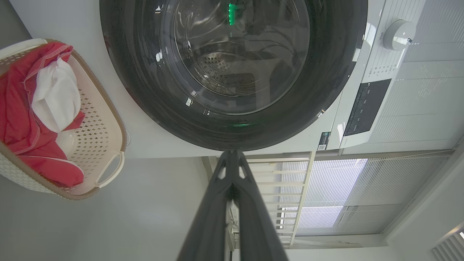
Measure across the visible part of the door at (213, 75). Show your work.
Physical span ≈ 47.6 cm
Edges: (118, 75), (350, 75)
Apparent span = 350 - 118 = 232 px
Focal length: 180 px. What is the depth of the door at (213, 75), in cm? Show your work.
Depth = focal length * physical span / apparent span = 180 * 47.6 / 232 = 36.9 cm
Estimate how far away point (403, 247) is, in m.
1.761
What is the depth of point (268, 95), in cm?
41.5
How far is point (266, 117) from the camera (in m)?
0.423
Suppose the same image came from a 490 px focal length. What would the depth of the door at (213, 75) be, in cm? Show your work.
Depth = focal length * physical span / apparent span = 490 * 47.6 / 232 = 100.5 cm
